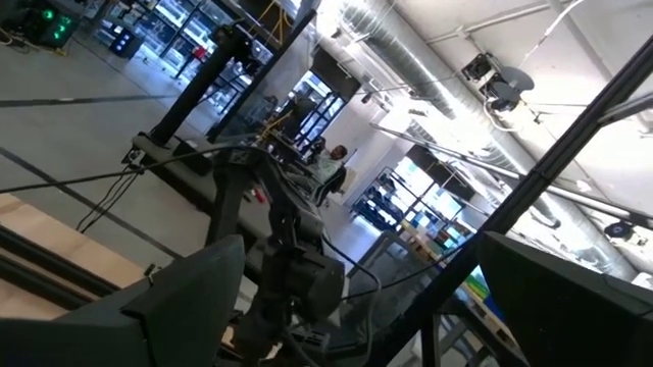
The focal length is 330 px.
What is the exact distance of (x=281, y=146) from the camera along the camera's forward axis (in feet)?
10.956

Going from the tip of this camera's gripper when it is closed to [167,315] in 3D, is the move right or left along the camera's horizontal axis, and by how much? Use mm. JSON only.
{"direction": "left", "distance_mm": 42}

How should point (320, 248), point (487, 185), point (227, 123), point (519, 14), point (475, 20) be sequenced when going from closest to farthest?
1. point (320, 248)
2. point (227, 123)
3. point (519, 14)
4. point (475, 20)
5. point (487, 185)

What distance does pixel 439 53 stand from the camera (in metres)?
4.100

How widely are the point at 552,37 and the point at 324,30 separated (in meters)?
3.047

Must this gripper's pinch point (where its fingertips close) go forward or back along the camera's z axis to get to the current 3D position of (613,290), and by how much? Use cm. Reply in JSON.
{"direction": "back", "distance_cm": 4.3}

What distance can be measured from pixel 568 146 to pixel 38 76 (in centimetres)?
405.5

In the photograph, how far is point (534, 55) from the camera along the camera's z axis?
10.008 ft

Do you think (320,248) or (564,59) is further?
(564,59)

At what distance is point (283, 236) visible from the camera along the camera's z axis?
0.467 meters

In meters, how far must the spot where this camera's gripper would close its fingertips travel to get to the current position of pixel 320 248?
0.406

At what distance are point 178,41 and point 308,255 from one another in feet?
17.560

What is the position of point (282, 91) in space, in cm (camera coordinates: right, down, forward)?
(-17.0, -34.6, 119.5)

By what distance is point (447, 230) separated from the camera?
495.4cm

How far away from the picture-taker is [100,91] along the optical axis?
12.411 ft

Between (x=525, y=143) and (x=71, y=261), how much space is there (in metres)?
4.866

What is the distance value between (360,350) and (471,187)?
4884 mm

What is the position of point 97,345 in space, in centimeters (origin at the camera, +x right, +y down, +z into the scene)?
(-3.4, 2.4, 4.9)

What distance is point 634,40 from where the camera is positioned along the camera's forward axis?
2293 mm

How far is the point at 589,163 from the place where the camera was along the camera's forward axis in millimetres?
3605

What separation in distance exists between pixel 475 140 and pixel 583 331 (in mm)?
4936

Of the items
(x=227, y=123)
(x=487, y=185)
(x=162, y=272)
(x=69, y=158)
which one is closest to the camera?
(x=162, y=272)

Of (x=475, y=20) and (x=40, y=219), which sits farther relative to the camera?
(x=475, y=20)

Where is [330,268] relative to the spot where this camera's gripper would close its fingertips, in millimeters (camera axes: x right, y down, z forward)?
(-9, 88, 323)

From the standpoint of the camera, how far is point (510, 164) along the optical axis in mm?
4383

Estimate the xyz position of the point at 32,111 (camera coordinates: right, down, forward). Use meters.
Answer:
(-2.261, -0.573, 2.491)

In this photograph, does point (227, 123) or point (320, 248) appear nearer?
point (320, 248)
